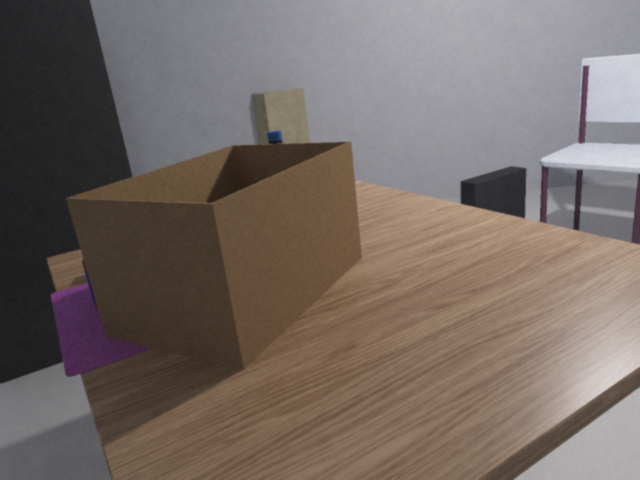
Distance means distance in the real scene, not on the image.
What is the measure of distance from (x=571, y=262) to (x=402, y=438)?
1.634 ft

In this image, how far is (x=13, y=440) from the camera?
5.024 ft

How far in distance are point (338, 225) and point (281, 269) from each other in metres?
0.185

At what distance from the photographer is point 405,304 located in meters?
0.758

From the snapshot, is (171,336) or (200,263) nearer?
(200,263)

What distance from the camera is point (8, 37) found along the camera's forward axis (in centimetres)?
161.5

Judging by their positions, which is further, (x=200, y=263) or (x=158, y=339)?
(x=158, y=339)

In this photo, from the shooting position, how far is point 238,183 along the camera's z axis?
101.9cm

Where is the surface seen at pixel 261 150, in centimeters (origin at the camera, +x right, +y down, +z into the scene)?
(-11.3, -17.3, 96.9)

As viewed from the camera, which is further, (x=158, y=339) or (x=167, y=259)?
(x=158, y=339)

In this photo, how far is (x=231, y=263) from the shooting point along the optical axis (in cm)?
60.6

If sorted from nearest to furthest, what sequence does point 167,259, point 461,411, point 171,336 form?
1. point 461,411
2. point 167,259
3. point 171,336

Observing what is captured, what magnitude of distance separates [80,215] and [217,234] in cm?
23.8

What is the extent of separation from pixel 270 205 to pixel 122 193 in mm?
257

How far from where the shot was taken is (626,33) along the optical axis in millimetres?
3058

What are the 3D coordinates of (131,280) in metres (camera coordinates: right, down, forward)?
(-0.258, 0.055, 0.687)

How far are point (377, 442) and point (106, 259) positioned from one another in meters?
0.441

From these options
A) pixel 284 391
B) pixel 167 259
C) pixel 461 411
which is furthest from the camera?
pixel 167 259

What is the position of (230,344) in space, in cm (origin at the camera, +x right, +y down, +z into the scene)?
(-11.4, 13.3, 63.8)

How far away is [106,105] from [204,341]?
4.736ft

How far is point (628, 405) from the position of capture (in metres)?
1.377

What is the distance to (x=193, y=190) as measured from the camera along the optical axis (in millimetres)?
906

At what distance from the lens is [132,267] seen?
0.677 m
